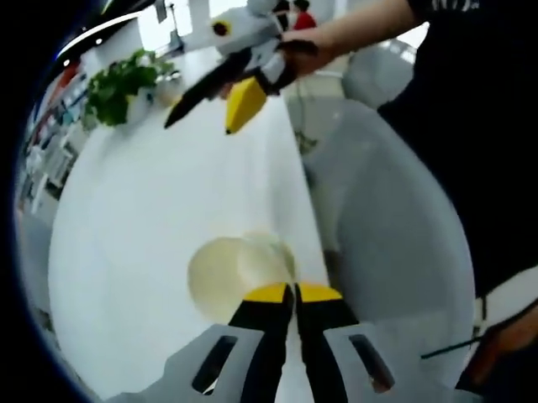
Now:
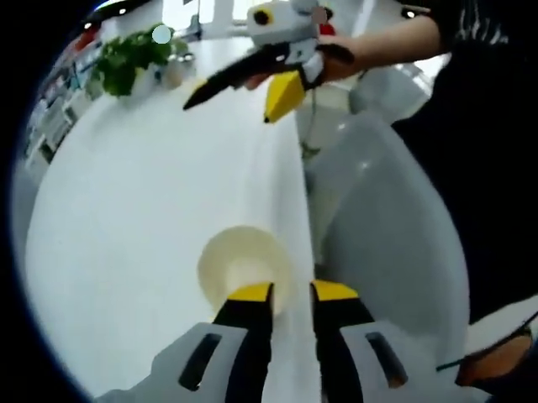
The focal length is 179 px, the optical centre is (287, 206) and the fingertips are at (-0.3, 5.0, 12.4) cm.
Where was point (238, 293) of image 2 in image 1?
[253, 294]
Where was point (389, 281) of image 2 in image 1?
[394, 266]
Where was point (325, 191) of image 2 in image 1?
[326, 184]
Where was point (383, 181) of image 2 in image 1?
[380, 170]
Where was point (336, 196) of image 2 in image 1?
[337, 187]
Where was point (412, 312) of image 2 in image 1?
[418, 294]
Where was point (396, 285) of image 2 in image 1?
[401, 269]
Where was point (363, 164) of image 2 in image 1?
[358, 154]
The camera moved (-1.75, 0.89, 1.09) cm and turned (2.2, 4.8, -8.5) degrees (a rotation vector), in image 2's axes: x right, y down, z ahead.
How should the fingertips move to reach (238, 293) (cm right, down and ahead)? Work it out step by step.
Same point in image 1: (253, 294)
Lens distortion: too large to triangulate
Estimated depth: about 9.2 cm
Right of the camera: about -2.8 cm
Down from the camera: about 5.0 cm
Offset = (right, down, depth) - fingertips = (-2.8, 5.0, 9.2) - (-0.3, 5.0, 12.4) = (-2.5, 0.0, -3.2) cm
Between the fingers? maybe
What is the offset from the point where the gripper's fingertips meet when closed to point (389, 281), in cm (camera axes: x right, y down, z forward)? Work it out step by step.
Same point in image 1: (394, 266)
Lens distortion: too large to triangulate
Estimated depth: about 16.5 cm
Right of the camera: about 11.5 cm
Down from the camera: about 8.4 cm
Offset = (right, down, depth) - fingertips = (11.5, 8.4, 16.5) - (-0.3, 5.0, 12.4) = (11.8, 3.4, 4.1) cm
Between the fingers? no
